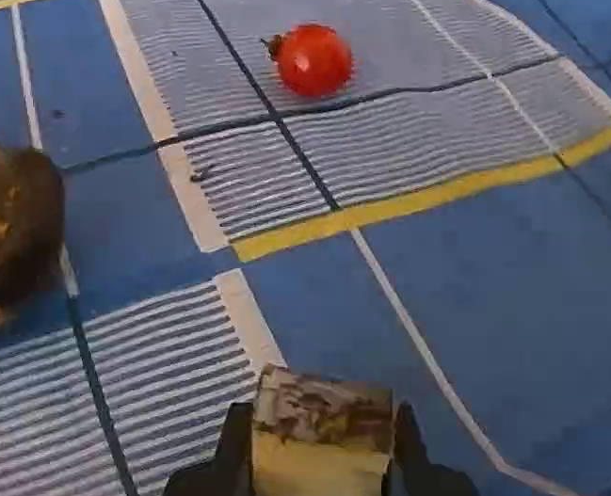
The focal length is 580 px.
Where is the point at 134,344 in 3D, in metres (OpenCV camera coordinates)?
(-0.043, 0.024, 0.139)

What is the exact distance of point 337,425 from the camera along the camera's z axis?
101 millimetres

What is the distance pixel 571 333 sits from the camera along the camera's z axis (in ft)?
0.51

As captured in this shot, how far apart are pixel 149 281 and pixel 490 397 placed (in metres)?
0.09

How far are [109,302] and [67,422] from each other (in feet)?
0.11

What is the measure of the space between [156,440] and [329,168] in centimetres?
9.8

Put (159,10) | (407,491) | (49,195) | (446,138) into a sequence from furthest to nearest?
(159,10), (446,138), (49,195), (407,491)

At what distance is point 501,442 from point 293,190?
0.09 m

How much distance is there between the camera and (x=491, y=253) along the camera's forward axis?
0.17 m

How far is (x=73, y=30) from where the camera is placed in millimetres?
206

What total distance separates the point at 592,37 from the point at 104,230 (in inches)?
9.63

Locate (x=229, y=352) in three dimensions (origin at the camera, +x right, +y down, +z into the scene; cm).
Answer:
(-1.9, 2.6, 14.1)

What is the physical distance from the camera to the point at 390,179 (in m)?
0.18

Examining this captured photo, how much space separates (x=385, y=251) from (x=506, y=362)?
1.83 inches

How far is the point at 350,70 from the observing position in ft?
0.64

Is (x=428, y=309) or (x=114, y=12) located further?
(x=114, y=12)

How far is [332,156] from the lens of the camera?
0.18 metres

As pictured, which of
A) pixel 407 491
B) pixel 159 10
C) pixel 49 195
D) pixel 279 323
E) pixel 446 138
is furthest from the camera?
pixel 159 10

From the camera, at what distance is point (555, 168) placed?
19.6 centimetres

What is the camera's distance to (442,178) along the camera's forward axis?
18.5 centimetres

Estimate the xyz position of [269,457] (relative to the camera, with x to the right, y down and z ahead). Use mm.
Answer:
(-6, 37, 98)

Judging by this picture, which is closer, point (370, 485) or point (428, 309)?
point (370, 485)
